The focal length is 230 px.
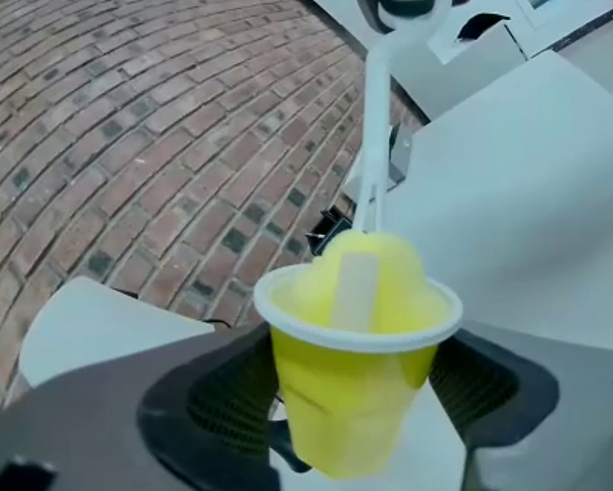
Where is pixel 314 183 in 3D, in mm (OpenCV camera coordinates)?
(20, -167, 613)

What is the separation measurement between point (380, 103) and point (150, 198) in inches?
18.69

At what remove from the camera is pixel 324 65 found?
772 millimetres

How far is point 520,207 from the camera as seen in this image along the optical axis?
0.216m

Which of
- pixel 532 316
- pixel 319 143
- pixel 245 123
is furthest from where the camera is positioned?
pixel 319 143

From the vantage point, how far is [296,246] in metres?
0.543

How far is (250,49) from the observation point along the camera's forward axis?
1.981 ft

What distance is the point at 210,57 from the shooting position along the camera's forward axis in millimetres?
526

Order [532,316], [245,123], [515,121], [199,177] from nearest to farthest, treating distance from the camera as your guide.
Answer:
1. [532,316]
2. [515,121]
3. [199,177]
4. [245,123]

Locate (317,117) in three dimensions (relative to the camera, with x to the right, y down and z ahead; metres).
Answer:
(0.026, -0.412, 0.682)

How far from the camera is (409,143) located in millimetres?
576

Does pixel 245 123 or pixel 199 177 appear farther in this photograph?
pixel 245 123

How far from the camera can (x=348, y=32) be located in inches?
38.12

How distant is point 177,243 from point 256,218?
0.555 feet

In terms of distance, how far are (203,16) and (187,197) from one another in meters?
0.652

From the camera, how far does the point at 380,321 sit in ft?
0.221

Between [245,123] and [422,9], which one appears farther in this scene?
[245,123]

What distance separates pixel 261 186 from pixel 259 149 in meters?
0.102

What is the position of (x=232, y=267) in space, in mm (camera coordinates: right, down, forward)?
(-146, 45, 464)

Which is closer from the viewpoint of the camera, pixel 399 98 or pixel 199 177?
pixel 199 177

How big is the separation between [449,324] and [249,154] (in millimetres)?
562

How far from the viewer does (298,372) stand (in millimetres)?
74

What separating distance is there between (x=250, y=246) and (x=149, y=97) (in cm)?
41.5
